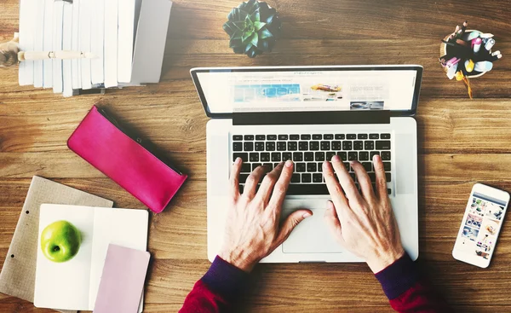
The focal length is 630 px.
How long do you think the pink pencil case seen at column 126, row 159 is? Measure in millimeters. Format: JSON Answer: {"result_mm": 208}
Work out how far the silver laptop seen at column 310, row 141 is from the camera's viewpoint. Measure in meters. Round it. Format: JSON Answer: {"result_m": 1.08}
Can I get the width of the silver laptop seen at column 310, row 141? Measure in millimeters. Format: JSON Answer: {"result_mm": 354}
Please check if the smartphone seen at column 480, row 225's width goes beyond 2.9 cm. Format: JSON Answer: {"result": true}
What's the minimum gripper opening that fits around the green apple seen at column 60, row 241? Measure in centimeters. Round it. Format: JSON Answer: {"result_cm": 7}
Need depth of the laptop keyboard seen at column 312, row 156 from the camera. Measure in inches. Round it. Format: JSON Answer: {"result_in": 43}
